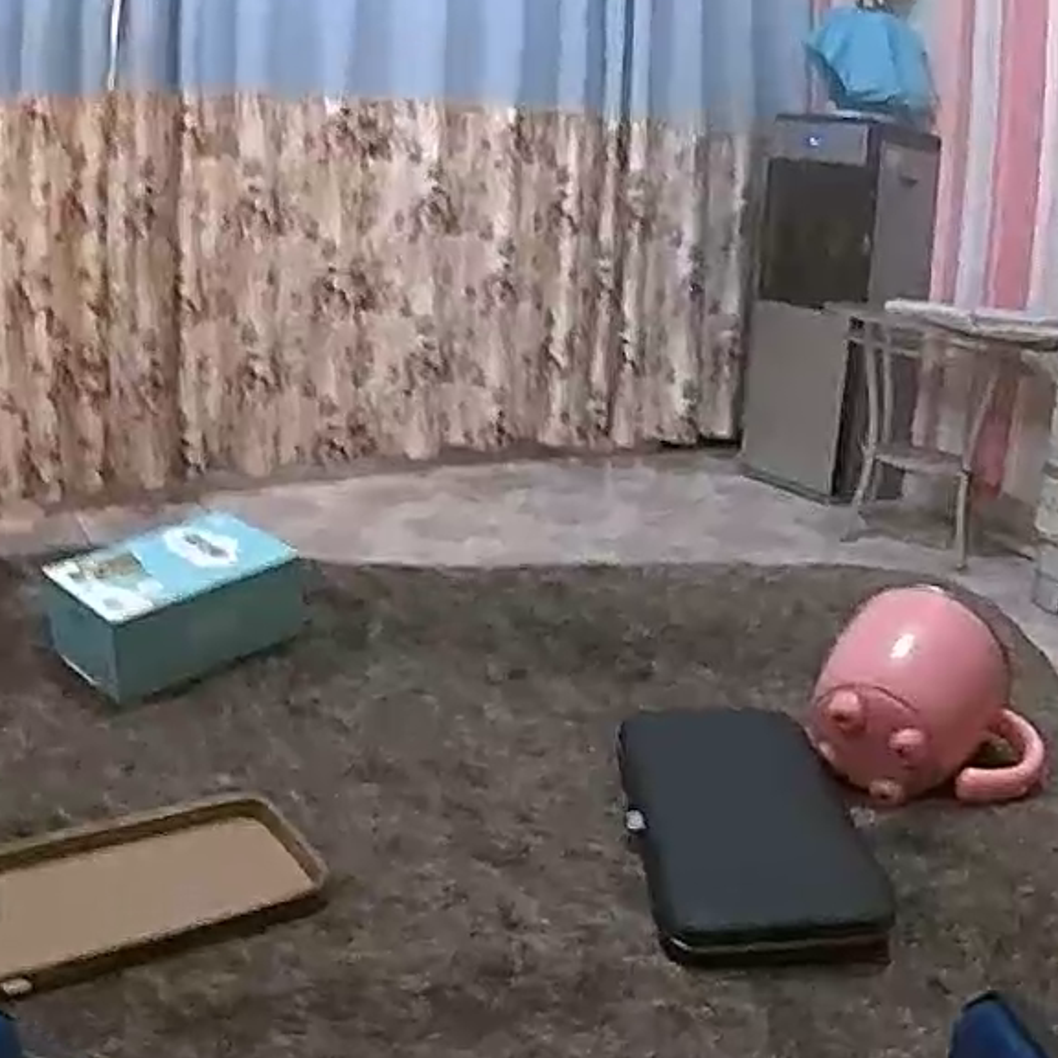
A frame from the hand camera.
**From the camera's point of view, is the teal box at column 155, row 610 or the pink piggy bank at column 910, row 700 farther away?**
the teal box

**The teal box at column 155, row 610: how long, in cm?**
about 12.5 centimeters

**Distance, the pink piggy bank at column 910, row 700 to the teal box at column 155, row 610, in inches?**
about 12.8 inches

